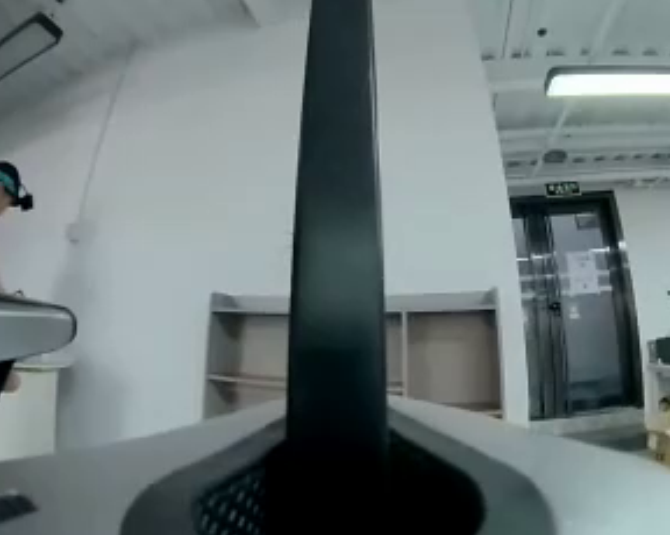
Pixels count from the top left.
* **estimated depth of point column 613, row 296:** 15.4 ft
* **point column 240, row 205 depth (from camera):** 6.6 ft
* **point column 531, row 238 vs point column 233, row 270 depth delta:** 10.5 ft
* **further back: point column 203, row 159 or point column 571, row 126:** point column 571, row 126
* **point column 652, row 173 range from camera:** 13.8 ft
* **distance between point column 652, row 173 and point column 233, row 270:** 20.1 ft
